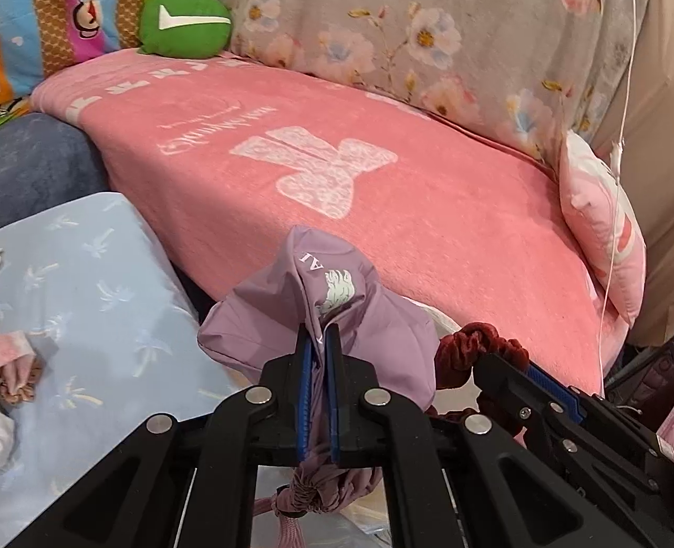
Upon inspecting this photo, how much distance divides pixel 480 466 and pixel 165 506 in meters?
0.068

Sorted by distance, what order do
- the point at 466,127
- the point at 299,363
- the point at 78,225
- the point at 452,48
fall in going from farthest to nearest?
the point at 466,127
the point at 452,48
the point at 78,225
the point at 299,363

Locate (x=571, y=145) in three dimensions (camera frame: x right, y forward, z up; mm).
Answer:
(592, 603, 304)

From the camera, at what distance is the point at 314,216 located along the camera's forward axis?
15.83 inches

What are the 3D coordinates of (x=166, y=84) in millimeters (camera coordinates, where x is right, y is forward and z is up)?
(-418, 613, 460)

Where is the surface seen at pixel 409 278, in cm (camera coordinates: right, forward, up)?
(8.5, 37.4, -0.5)

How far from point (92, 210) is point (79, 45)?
0.768m

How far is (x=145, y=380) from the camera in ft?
0.806

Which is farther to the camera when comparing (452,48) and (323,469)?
(452,48)

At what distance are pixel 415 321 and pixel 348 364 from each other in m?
0.053

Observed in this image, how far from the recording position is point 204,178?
412 mm

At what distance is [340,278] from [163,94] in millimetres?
720

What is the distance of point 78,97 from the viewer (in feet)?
1.652

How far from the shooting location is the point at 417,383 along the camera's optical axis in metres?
0.122

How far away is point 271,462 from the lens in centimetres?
6.8

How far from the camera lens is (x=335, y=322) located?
0.119 metres

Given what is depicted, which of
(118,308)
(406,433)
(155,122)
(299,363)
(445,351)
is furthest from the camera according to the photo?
(155,122)

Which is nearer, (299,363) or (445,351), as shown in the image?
(299,363)

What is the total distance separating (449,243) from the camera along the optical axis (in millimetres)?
438

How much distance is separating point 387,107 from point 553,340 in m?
0.710

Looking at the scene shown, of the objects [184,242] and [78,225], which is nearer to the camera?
[78,225]

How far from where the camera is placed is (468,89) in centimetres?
73.4

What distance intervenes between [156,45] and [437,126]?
97.7cm
